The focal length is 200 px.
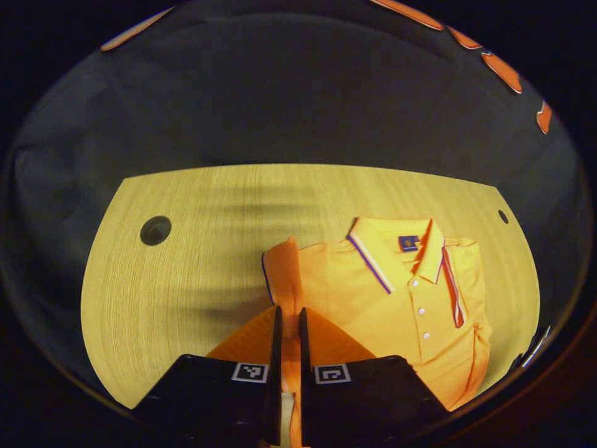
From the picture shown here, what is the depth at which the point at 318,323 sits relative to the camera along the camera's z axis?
11.6cm

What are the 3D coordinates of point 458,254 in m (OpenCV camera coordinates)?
(0.271, 0.056, 0.252)

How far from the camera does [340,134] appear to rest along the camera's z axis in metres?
0.305

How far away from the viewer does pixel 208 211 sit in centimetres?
26.2

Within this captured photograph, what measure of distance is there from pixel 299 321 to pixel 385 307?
14.1 centimetres

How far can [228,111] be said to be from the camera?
0.802 ft

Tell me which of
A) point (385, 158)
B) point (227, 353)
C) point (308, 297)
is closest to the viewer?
point (227, 353)

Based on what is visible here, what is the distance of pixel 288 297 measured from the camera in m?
0.140

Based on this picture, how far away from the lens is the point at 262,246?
0.236 metres

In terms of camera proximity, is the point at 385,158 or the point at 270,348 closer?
the point at 270,348

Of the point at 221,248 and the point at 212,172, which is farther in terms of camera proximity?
the point at 212,172

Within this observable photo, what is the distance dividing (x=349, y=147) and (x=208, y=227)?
284 millimetres

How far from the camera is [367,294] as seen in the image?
21.6 centimetres

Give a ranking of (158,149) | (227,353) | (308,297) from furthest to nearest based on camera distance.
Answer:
(158,149), (308,297), (227,353)

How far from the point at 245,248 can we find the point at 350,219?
0.150 metres

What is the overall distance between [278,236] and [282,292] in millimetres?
115

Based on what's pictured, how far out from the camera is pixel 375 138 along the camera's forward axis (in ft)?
1.026

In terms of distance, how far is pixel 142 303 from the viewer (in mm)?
165

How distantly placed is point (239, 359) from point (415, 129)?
426 millimetres

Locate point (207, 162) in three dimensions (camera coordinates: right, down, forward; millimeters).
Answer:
(-168, -132, 327)

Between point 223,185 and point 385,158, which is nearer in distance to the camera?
point 223,185

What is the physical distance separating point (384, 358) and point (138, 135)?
0.444 m

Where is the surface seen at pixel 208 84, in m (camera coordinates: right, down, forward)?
(-0.124, -0.227, 0.193)
